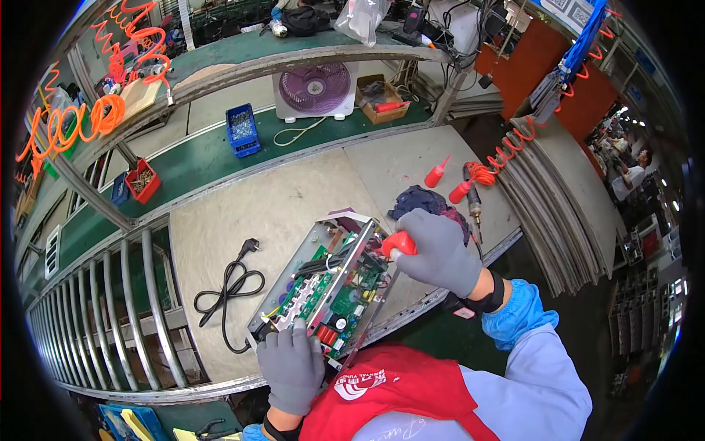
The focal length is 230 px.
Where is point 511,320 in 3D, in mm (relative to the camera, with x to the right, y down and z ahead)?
(232, 154, 247)

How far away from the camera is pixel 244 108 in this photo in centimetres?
71.0

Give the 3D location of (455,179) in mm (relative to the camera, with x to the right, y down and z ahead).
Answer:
(424, -152, 873)

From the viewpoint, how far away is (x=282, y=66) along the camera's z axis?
47.5cm

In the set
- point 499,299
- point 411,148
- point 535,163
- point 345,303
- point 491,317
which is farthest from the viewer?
point 411,148

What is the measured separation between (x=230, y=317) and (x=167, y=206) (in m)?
0.491

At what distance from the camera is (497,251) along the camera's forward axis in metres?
0.755

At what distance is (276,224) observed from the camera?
2.214ft

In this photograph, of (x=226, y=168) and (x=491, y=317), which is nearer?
(x=491, y=317)

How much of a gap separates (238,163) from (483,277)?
33.26 inches

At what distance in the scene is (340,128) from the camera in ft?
2.944

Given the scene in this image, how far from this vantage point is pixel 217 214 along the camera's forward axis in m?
0.656

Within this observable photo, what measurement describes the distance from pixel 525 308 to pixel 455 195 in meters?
0.589

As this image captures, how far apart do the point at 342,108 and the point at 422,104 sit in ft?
1.668

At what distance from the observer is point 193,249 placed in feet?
1.933

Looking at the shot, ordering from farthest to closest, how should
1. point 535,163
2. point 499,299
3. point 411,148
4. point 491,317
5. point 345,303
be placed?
1. point 411,148
2. point 535,163
3. point 345,303
4. point 491,317
5. point 499,299

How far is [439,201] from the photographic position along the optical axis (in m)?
0.755

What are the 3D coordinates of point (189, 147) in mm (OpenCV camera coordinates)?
(-732, -304, 766)

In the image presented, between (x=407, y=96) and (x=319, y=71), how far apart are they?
49.1 centimetres

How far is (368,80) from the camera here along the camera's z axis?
95.7 cm

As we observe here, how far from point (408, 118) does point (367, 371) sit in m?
1.013

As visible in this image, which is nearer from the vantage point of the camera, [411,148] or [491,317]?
[491,317]
